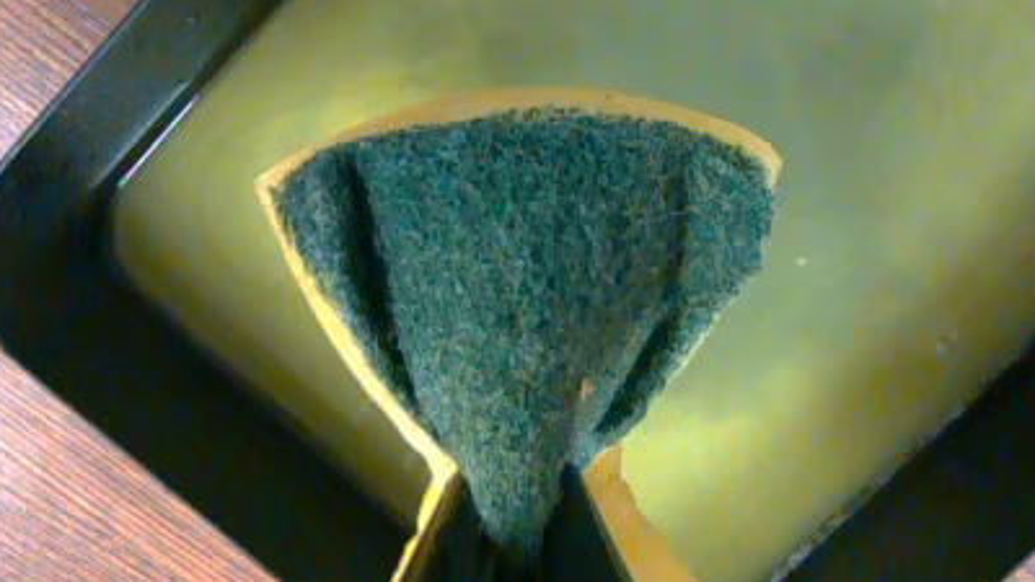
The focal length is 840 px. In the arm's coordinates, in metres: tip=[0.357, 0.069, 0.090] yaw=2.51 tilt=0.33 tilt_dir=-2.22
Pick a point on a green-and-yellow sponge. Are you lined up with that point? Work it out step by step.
Green-and-yellow sponge: pixel (523, 270)
Where the gripper would land: (518, 310)
Error right in the image ≈ 0.001 m
Error up in the image ≈ 0.029 m
Image right, in the arm's axes = (cos(yaw), sin(yaw)) = (cos(2.51), sin(2.51)) = (-0.807, 0.590)
Image up, in the arm's axes = (-sin(yaw), cos(yaw)) = (-0.590, -0.807)
Move = error right * image right + error up * image up = 0.001 * (-0.807, 0.590) + 0.029 * (-0.590, -0.807) = (-0.018, -0.023) m
Goal = tip + move = (0.357, 0.069) + (-0.018, -0.023) = (0.339, 0.046) m
Length of the move = sqrt((-0.018)^2 + (-0.023)^2) = 0.029 m
Lined up (within 0.02 m)? 0.029 >= 0.02, so no
